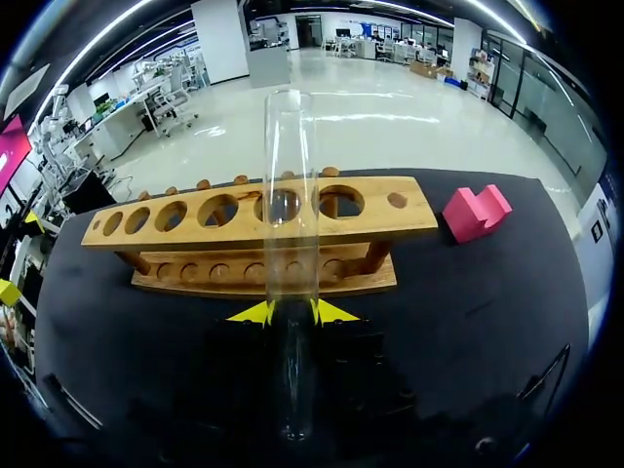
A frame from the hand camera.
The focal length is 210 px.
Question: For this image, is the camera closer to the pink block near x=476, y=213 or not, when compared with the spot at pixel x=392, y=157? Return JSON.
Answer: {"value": true}

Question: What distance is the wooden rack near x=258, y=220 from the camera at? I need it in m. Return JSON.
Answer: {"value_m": 0.09}

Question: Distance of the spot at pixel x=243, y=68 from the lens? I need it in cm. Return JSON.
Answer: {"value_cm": 338}

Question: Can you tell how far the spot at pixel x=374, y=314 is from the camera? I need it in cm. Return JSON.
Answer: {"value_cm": 14}

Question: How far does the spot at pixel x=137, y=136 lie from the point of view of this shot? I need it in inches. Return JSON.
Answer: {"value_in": 99}

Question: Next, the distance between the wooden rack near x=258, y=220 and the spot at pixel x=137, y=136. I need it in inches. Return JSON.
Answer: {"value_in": 158}

